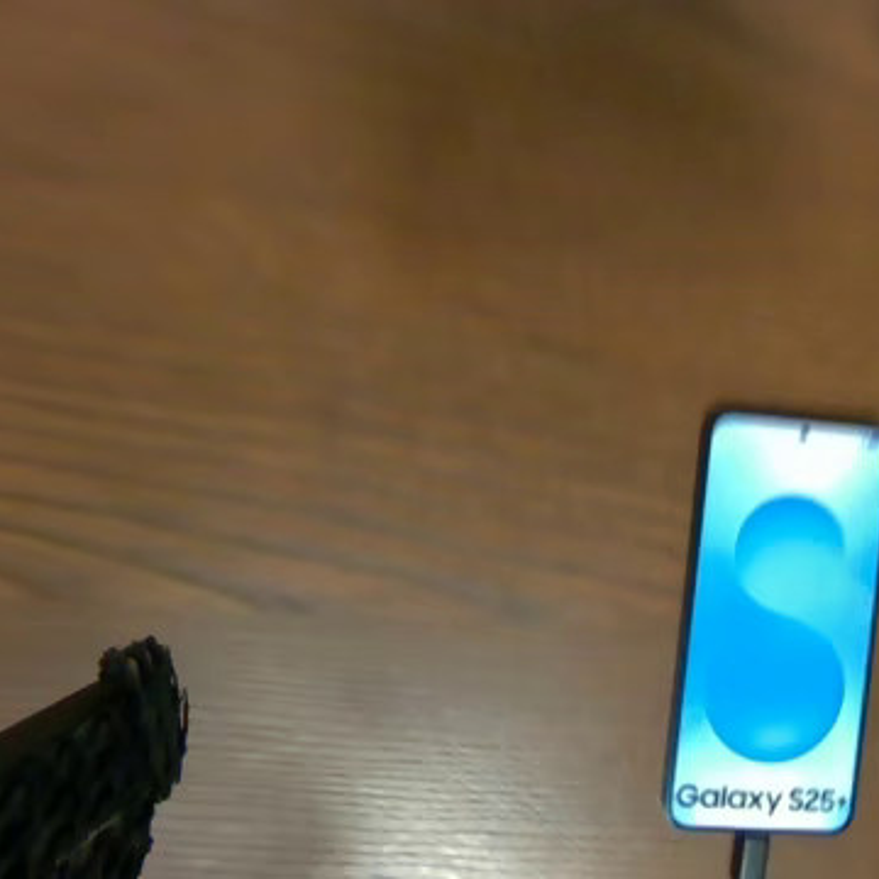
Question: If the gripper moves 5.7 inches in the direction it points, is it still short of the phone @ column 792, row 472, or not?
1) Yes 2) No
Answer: 1) Yes

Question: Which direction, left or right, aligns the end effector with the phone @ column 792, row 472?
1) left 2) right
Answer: 2) right

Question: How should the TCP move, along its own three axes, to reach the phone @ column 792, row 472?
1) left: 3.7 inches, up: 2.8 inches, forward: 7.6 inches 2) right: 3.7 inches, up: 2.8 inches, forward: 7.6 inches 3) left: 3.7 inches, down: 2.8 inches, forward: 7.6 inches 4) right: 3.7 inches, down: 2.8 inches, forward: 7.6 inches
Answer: 4) right: 3.7 inches, down: 2.8 inches, forward: 7.6 inches

